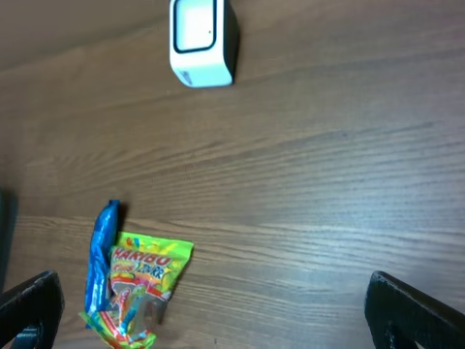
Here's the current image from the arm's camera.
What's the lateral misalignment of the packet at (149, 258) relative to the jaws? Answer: 9.0 centimetres to the left.
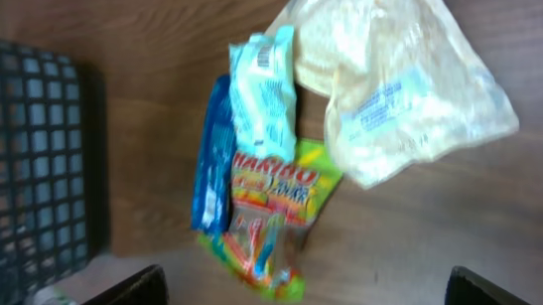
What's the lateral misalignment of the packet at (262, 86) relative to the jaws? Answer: 4.2 centimetres to the left.
